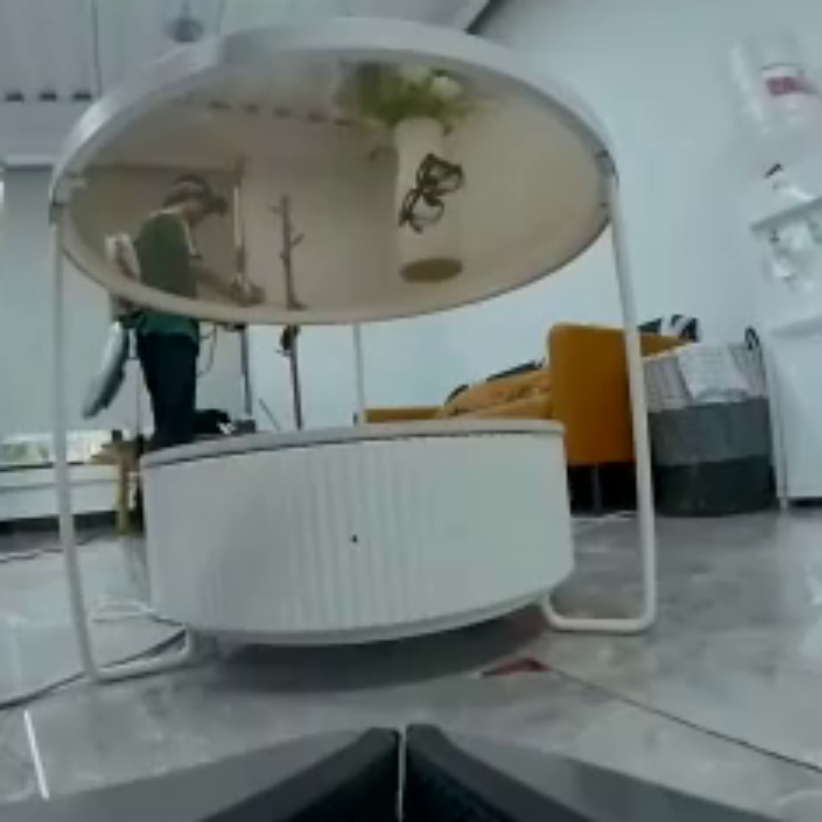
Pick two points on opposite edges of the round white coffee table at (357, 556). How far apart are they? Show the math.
True size ~ 14.7 cm
Edge pixels: (351, 432), (362, 641)
Size in pixels = sqrt((362 - 351)**2 + (641 - 432)**2) = 209 px
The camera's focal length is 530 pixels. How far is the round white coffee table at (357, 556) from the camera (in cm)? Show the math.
Distance from the camera = focal length * true size / size in pixels = 530 * 14.7 / 209 = 37.3 cm
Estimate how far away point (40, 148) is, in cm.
282.6
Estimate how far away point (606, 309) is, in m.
2.02
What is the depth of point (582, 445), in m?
1.39
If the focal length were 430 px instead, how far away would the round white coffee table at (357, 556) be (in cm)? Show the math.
Distance from the camera = focal length * true size / size in pixels = 430 * 14.7 / 209 = 30.2 cm
